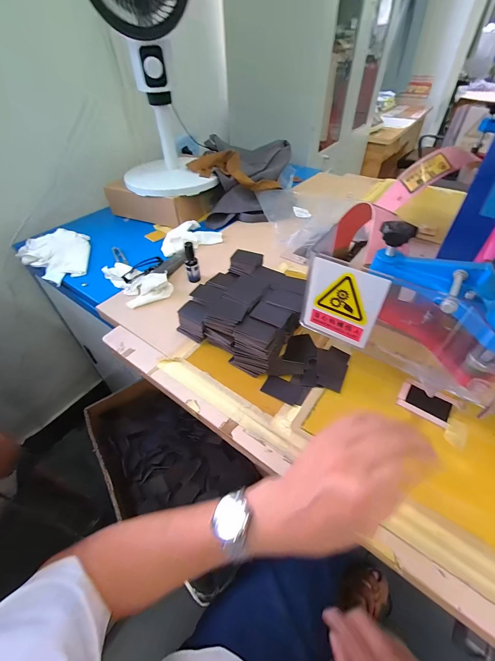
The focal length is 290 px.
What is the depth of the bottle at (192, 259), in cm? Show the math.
Edges: (187, 241), (195, 283)
Actual size ≈ 8.9 cm
Size in the image = √((195 − 187)² + (283 − 241)²) = 43 px
Distance = focal length × actual size ÷ size in the image = 290 × 8.9 ÷ 43 = 60.0 cm
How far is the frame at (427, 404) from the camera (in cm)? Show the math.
Edges: (399, 390), (450, 415)
Actual size ≈ 8.0 cm
Size in the image = √((450 − 399)² + (415 − 390)²) = 57 px
Distance = focal length × actual size ÷ size in the image = 290 × 8.0 ÷ 57 = 40.7 cm
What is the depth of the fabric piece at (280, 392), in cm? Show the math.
Edges: (264, 383), (304, 398)
Actual size ≈ 6.5 cm
Size in the image = √((304 − 264)² + (398 − 383)²) = 43 px
Distance = focal length × actual size ÷ size in the image = 290 × 6.5 ÷ 43 = 43.8 cm
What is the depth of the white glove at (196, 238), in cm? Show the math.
Edges: (160, 249), (222, 233)
Actual size ≈ 16.5 cm
Size in the image = √((222 − 160)² + (249 − 233)²) = 64 px
Distance = focal length × actual size ÷ size in the image = 290 × 16.5 ÷ 64 = 74.8 cm
